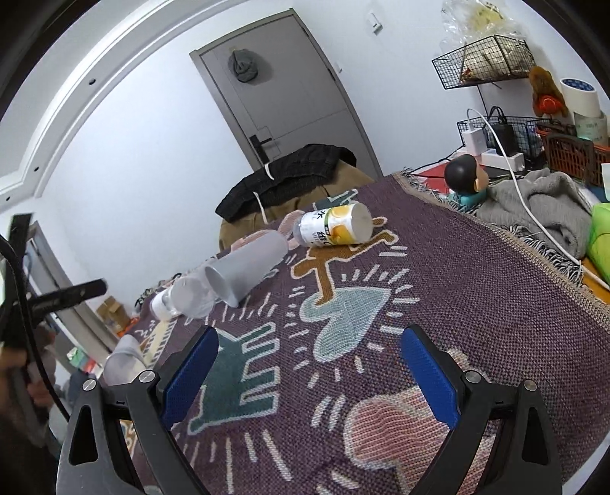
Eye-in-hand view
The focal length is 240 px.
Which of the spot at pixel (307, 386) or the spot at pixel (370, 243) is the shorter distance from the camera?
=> The spot at pixel (307, 386)
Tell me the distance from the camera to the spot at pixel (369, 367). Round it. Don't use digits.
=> Eighteen centimetres
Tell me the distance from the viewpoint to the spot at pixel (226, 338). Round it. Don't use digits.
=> Thirty-two centimetres
